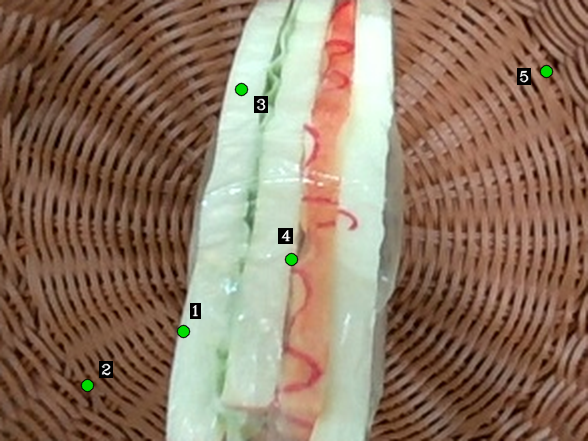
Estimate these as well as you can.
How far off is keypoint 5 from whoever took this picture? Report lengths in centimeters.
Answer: 26.7 centimetres
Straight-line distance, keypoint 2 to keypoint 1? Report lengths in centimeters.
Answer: 13.7 centimetres
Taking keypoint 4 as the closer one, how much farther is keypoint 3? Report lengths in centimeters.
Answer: 3.3 centimetres
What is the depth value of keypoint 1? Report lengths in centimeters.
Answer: 19.3 centimetres
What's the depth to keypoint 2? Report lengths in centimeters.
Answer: 31.3 centimetres
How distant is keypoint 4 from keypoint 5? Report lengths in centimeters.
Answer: 12.9 centimetres
